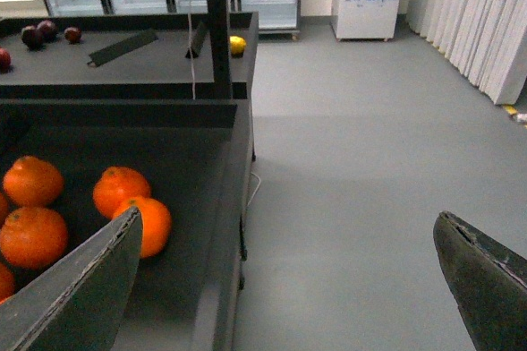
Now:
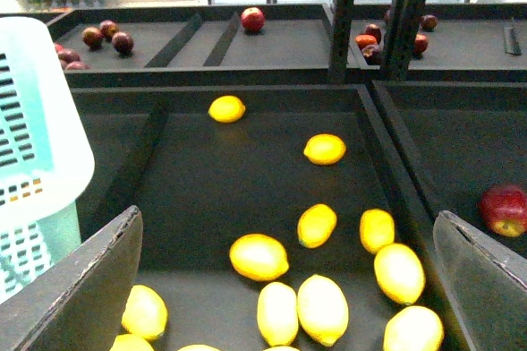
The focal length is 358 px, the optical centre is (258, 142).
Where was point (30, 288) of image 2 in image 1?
on the gripper
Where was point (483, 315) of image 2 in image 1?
on the gripper
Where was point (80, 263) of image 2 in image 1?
on the gripper
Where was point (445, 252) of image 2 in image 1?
on the gripper
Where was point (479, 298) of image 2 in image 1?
on the gripper
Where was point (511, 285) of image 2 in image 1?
on the gripper
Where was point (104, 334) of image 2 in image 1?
on the gripper
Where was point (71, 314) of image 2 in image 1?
on the gripper
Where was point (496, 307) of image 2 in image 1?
on the gripper
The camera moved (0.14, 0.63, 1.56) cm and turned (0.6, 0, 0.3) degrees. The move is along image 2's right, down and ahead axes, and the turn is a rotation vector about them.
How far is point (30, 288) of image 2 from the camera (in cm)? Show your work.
In image 1: it moves with the camera, so can't triangulate
Estimated depth ≈ 6.7 cm
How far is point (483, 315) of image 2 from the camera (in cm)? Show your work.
In image 1: it moves with the camera, so can't triangulate
Estimated depth ≈ 8.2 cm
